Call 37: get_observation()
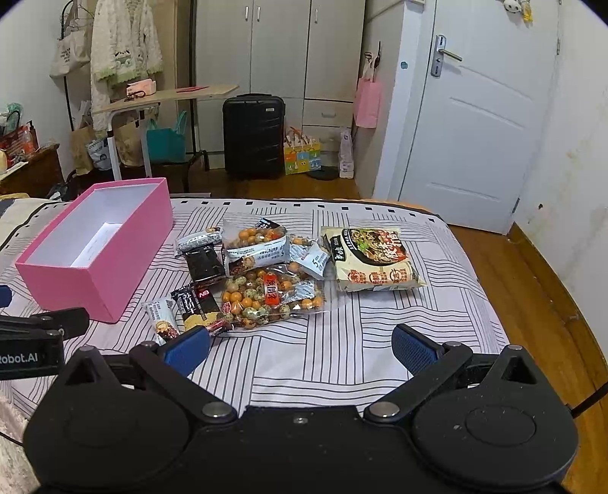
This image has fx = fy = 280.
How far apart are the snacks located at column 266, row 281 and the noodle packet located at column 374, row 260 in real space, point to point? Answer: 173 mm
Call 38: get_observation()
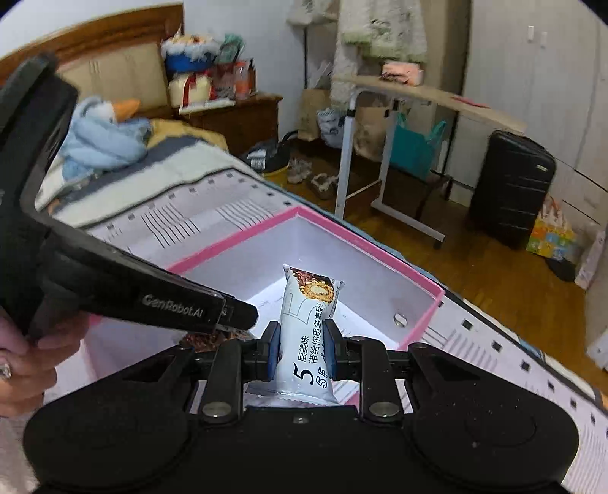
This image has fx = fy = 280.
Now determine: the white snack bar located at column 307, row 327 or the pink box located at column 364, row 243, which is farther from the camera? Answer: the pink box
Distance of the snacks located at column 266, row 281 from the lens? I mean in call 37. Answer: 412 mm
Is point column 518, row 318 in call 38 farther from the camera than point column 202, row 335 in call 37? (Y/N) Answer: Y
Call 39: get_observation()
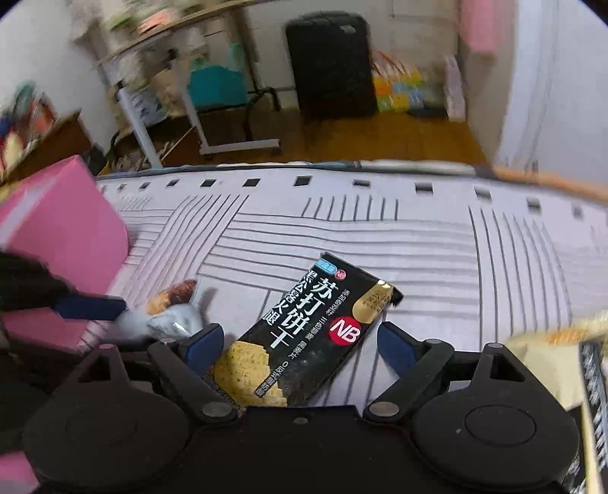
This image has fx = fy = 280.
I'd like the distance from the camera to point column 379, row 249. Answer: 185 mm
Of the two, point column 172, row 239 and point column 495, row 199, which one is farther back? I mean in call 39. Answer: point column 172, row 239
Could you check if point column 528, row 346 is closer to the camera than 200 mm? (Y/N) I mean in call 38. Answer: N
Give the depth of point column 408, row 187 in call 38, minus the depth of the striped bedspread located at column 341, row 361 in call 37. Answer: 1083 mm
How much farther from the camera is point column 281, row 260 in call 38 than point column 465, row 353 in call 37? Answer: 311 mm
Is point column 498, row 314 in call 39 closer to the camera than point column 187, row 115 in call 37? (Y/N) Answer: Y
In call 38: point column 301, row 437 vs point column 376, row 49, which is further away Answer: point column 376, row 49
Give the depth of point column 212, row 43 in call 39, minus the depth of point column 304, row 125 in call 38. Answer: -449 mm
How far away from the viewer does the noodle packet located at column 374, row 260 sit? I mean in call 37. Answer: 443 mm
